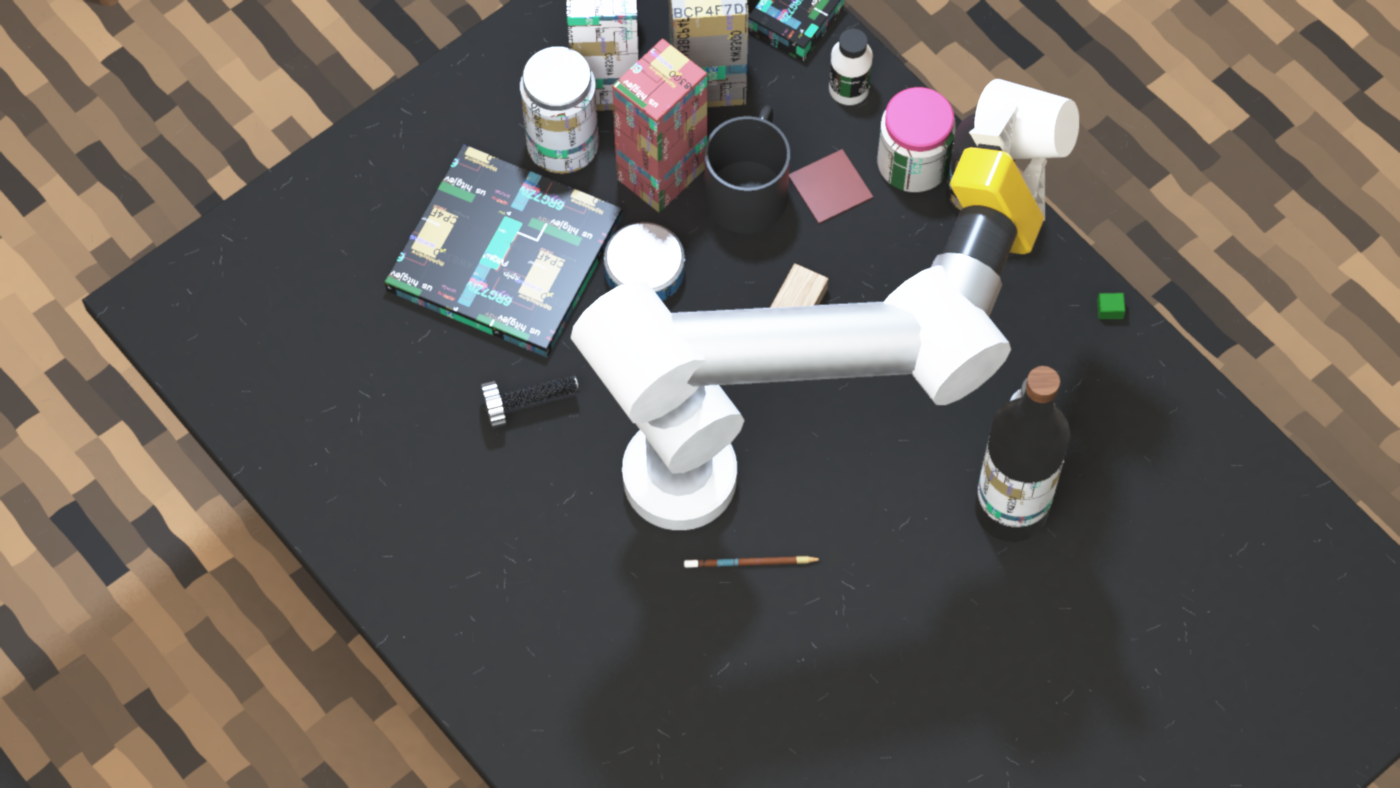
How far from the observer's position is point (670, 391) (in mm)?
2567

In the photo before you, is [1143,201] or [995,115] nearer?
[995,115]

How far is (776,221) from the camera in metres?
3.031

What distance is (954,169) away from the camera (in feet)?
9.739

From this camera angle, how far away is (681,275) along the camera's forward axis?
2.982 metres

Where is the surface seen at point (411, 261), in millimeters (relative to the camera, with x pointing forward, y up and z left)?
(2987, 141, 307)

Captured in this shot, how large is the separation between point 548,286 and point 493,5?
1015mm

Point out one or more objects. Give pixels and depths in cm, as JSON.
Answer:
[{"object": "jar", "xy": [916, 139], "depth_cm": 296.2}, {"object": "block", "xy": [1111, 306], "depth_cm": 296.7}]

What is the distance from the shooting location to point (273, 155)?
378.5 cm

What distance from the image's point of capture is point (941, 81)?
12.581ft

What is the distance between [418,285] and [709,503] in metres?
0.401

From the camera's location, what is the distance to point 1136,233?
3.733 meters

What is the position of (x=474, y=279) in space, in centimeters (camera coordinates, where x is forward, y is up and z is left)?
(297.8, 12.1, 23.9)

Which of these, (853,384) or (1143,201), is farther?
(1143,201)

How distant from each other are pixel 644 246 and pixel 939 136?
0.332 m

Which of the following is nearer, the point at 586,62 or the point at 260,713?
the point at 586,62

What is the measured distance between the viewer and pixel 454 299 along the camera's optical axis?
2968 millimetres

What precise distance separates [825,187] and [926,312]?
1.577 feet
